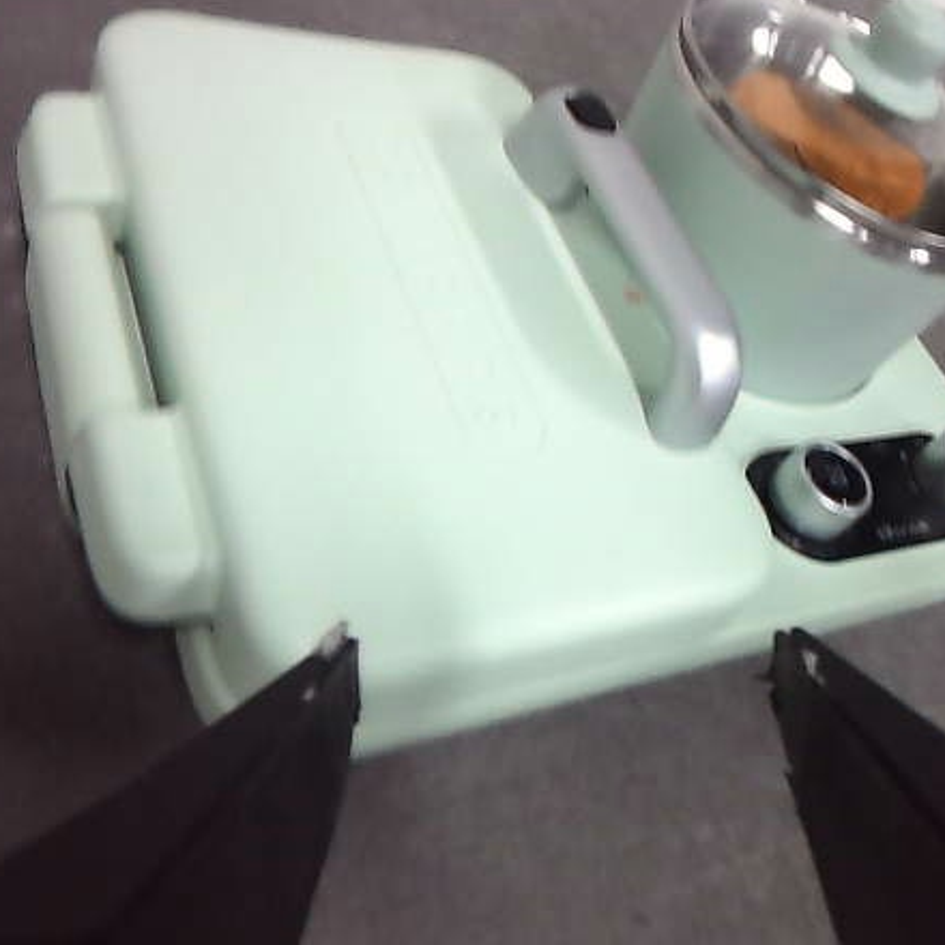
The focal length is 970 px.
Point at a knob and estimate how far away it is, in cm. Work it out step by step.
Location: (819, 484)
Endpoints: (787, 456), (853, 523)
Apparent size = sqrt((853 - 787)**2 + (523 - 456)**2) = 94 px
Physical size ~ 3.3 cm
Depth = focal length * physical size / apparent size = 970 * 3.3 / 94 = 34.1 cm
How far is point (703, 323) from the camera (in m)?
0.29
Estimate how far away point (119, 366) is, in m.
0.26
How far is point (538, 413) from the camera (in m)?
0.30
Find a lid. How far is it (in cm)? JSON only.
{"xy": [842, 69], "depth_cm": 36.4}
